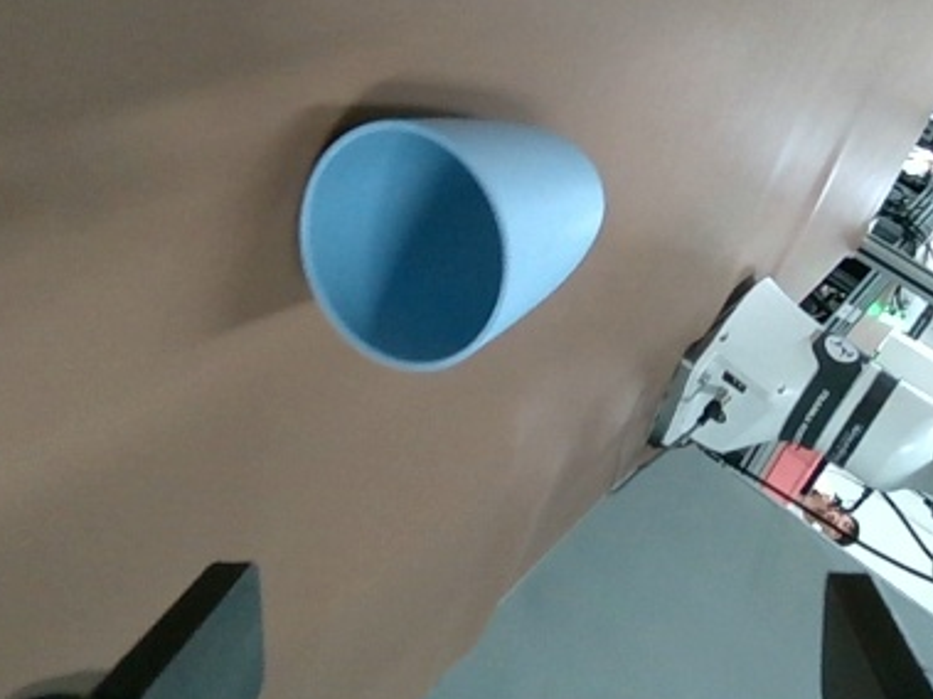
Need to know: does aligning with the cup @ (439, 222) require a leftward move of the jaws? Yes
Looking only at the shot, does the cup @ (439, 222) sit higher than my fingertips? Yes
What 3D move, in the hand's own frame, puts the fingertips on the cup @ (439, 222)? 4.9 cm to the left, then 6.1 cm up, then 18.7 cm forward
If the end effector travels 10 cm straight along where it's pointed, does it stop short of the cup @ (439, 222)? Yes
